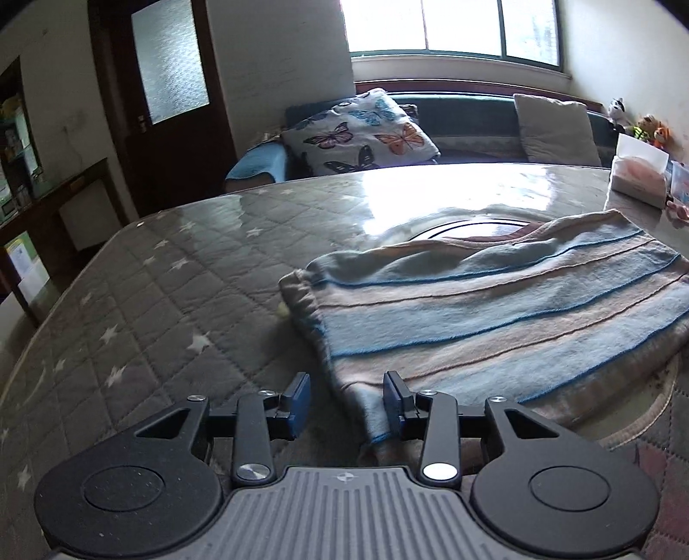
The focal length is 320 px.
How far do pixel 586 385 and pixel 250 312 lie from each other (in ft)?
0.823

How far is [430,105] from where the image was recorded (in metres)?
1.512

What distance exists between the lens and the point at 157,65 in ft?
4.930

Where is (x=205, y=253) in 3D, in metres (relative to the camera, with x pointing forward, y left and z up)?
(0.353, 0.169, 0.058)

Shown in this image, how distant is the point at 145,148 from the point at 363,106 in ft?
5.186

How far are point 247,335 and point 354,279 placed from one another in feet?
0.309

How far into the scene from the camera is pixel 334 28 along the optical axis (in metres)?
1.331

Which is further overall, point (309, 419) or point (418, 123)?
point (418, 123)

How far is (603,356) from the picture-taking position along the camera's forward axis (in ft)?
0.520

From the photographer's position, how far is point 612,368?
149 mm

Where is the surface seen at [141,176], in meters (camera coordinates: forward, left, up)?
(1.830, 1.485, 0.907)

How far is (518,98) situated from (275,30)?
147.2 cm

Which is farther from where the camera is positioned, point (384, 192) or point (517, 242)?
point (384, 192)

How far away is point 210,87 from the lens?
1.477 metres

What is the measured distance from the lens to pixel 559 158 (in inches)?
58.69

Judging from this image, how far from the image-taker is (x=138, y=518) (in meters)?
0.038

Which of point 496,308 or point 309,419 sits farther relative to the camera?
point 496,308

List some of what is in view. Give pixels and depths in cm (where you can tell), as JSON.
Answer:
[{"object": "striped garment", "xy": [495, 310], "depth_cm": 21.1}, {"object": "quilted star-patterned table cover", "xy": [164, 302], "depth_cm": 28.8}, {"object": "round recessed ring", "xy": [470, 226]}]
